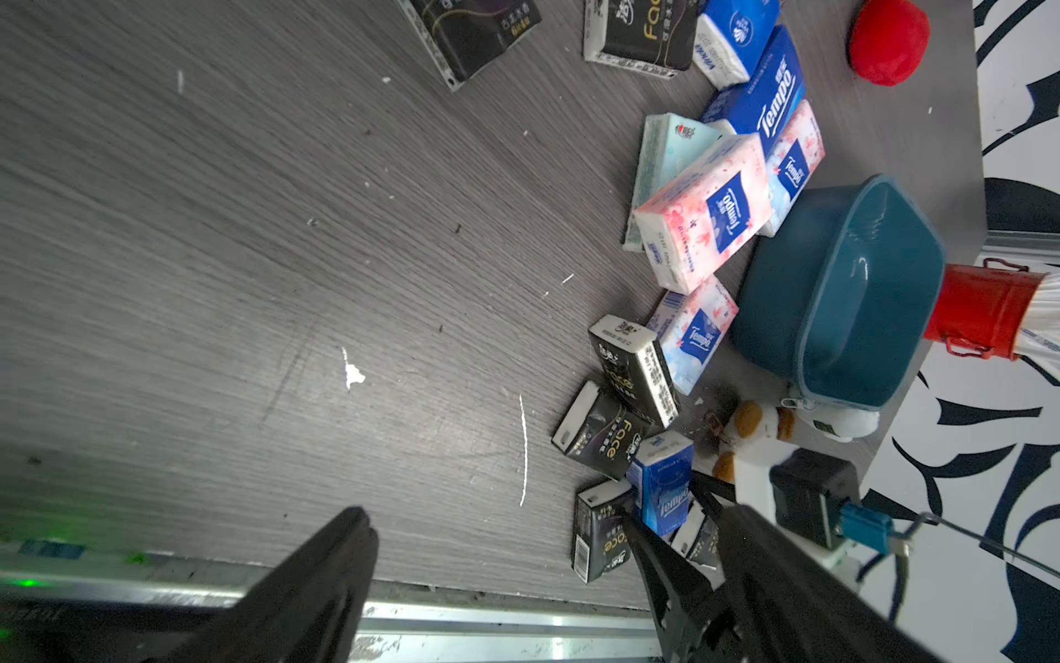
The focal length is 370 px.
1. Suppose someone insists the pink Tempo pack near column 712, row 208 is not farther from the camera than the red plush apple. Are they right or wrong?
right
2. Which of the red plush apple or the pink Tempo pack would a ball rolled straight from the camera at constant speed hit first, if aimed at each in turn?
the pink Tempo pack
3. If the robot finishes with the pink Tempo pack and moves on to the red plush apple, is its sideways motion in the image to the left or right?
right
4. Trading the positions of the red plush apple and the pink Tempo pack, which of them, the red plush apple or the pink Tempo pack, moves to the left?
the red plush apple
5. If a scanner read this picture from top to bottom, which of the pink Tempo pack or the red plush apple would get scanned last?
the pink Tempo pack
